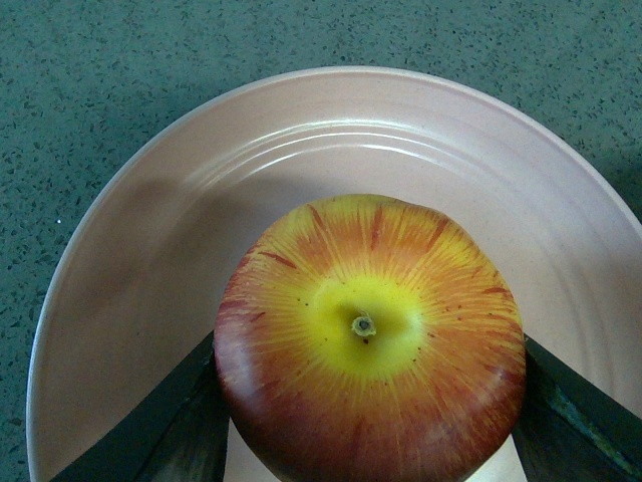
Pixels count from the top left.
the surface at x=59, y=232 or the surface at x=570, y=117 nearer to camera
Reply in plain English.
The surface at x=59, y=232 is nearer.
What depth would a depth sensor at the camera report for the plate at x=151, y=252? Reply in plain English.
Maybe 137 mm.
At which pixel can you see an apple, and how far away, in mm?
x=371, y=342, 76 mm
Distance, the surface at x=627, y=108 to the surface at x=133, y=70? Reply in plain English.
Around 234 mm, point to point.
